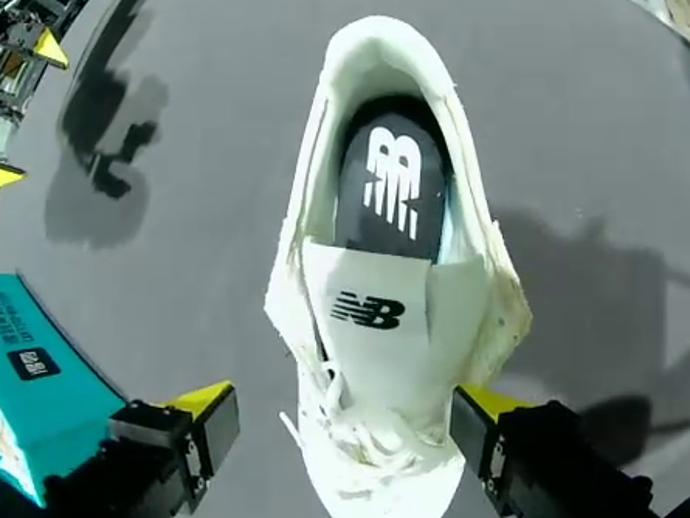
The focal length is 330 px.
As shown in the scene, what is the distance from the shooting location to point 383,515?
0.14 metres

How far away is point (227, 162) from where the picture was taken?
0.803ft

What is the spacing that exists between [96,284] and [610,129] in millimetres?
498

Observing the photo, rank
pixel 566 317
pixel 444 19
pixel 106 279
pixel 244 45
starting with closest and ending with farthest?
pixel 566 317 → pixel 444 19 → pixel 244 45 → pixel 106 279

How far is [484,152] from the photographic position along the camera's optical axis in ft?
0.66

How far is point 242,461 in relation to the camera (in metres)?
0.23

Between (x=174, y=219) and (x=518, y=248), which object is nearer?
(x=518, y=248)

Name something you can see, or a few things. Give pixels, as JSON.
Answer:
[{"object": "black insole", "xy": [394, 185]}, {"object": "tongue", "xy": [379, 315]}]

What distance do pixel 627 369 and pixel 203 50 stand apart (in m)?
0.47

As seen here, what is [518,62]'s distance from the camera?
19.8cm

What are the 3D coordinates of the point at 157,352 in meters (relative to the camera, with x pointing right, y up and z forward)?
(-0.169, -0.082, 0.252)

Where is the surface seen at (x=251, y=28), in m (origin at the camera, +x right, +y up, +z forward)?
(-0.093, 0.224, 0.253)

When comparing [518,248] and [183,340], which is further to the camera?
[183,340]

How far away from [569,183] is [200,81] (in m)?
0.33

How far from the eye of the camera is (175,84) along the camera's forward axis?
10.56 inches

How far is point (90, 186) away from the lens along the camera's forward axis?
0.951 ft

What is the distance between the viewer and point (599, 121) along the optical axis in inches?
7.16

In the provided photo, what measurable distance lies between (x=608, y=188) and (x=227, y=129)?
0.30m
